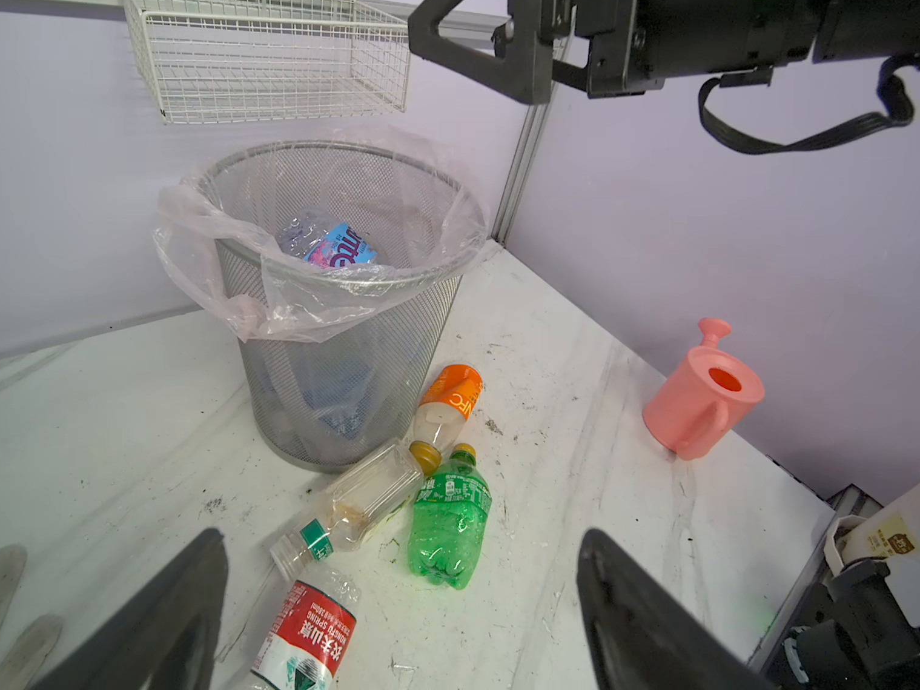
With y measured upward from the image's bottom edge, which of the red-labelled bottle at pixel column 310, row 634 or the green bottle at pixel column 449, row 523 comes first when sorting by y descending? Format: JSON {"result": "the green bottle"}
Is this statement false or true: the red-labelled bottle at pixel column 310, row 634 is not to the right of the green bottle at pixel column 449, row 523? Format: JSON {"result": "true"}
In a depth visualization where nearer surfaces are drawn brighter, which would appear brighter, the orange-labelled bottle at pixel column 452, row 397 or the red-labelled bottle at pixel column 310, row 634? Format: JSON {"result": "the red-labelled bottle"}
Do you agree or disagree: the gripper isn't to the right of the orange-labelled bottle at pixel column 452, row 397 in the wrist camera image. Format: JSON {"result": "agree"}
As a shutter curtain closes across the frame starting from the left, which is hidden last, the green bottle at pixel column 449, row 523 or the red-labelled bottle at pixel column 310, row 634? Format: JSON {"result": "the green bottle"}
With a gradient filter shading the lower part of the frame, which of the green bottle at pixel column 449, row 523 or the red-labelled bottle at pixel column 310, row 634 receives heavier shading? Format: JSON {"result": "the red-labelled bottle"}
